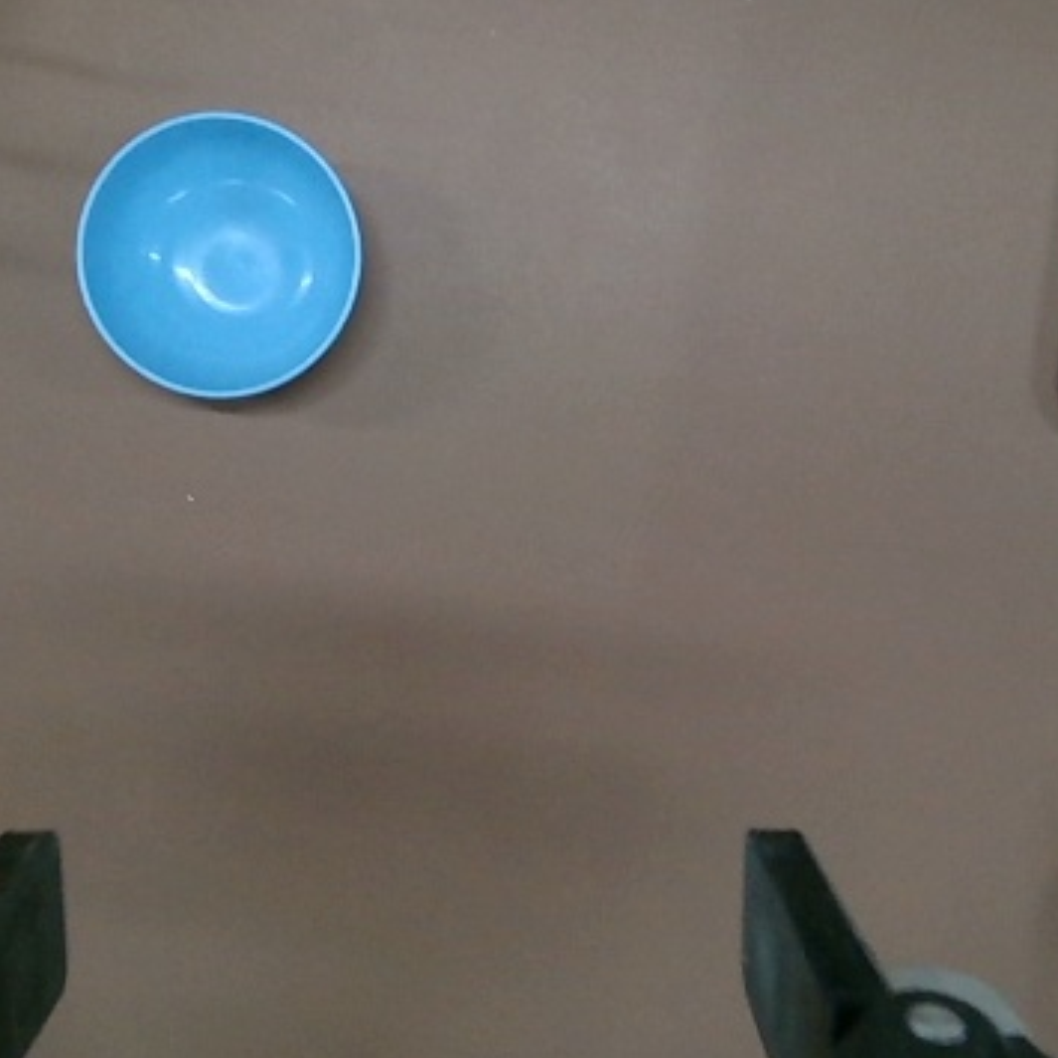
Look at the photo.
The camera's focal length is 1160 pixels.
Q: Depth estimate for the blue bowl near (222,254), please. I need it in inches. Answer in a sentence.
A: Looking through the camera, the blue bowl near (222,254) is about 22.9in away.
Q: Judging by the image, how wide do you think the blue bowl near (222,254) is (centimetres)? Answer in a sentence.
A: In reality, the blue bowl near (222,254) is 13.4cm wide.
